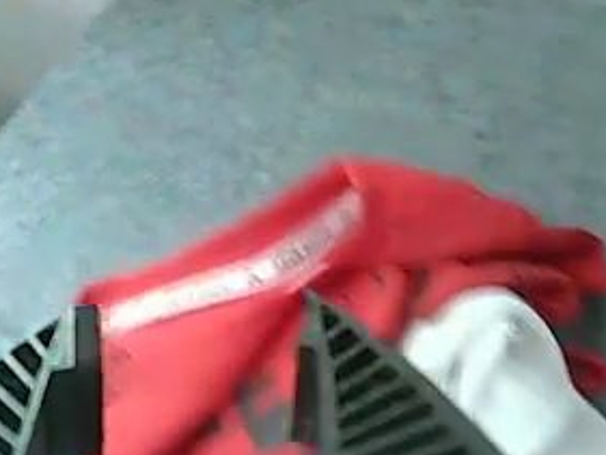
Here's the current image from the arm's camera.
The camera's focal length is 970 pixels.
The range from the camera to the surface at 100,5 is 0.834 m.
From the lens, the red shirt at 376,264 is about 0.346 m away.
Seen from the camera, the surface at 492,91 lies at a depth of 0.532 m.
The distance of the red shirt at 376,264 from the surface at 551,421 is about 0.080 m.
From the surface at 242,132 to the surface at 490,54 it is 0.142 m.
